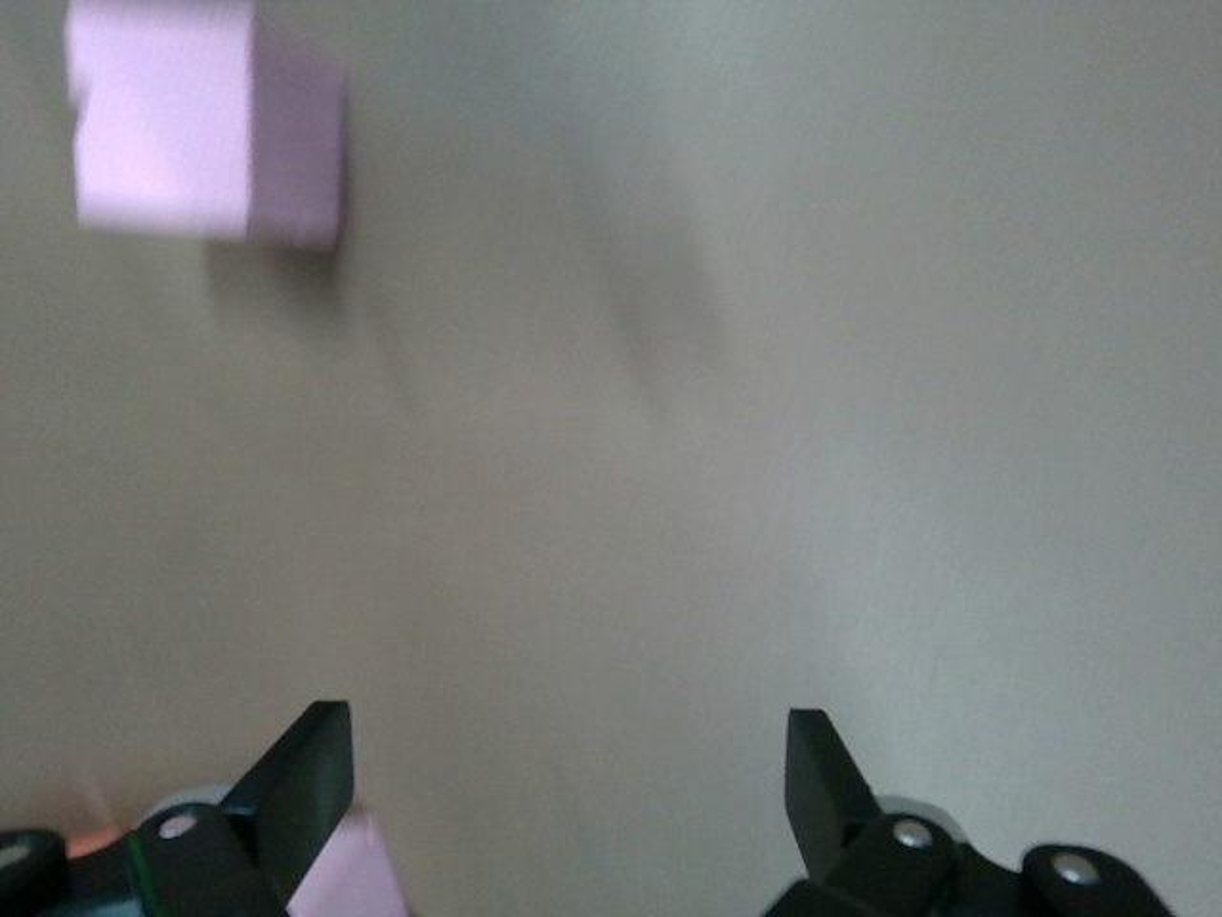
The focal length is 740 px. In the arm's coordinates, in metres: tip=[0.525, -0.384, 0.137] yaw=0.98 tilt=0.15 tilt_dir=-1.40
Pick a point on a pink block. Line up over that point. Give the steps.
Pink block: pixel (210, 128)
Where the gripper would land: (630, 551)
Gap right in the picture ≈ -0.123 m
Gap up in the picture ≈ 0.153 m
Picture right, in the arm's axes = (cos(yaw), sin(yaw)) = (cos(0.98), sin(0.98)) = (0.557, 0.830)
Picture up, in the arm's axes = (-sin(yaw), cos(yaw)) = (-0.830, 0.557)
Move = gap right × picture right + gap up × picture up = -0.123 × (0.557, 0.830) + 0.153 × (-0.830, 0.557) = (-0.196, -0.017) m
Target = tip + move = (0.525, -0.384) + (-0.196, -0.017) = (0.329, -0.401) m
Length of the move = √((-0.196)² + (-0.017)²) = 0.197 m
Lined up before moving (within 0.02 m)? 0.197 ≥ 0.02, so no
